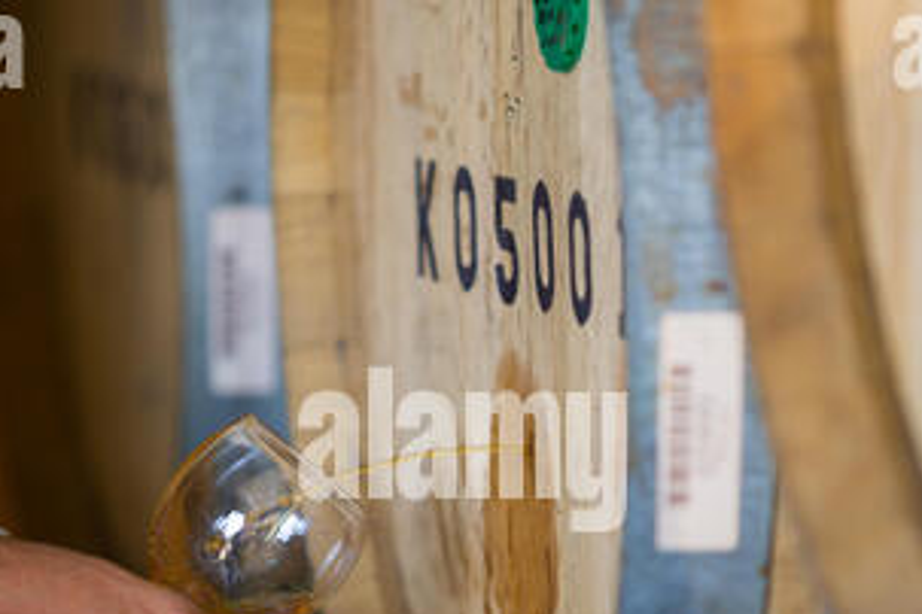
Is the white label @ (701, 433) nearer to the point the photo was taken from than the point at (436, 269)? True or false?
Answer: True
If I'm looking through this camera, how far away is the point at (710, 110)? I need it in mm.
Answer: From the viewpoint of this photo, the point at (710, 110) is 963 millimetres away.
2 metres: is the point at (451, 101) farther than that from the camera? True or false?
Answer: False
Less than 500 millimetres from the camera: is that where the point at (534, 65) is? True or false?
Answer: False
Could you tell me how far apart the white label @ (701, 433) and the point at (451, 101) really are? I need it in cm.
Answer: The white label @ (701, 433) and the point at (451, 101) are 33.7 centimetres apart.
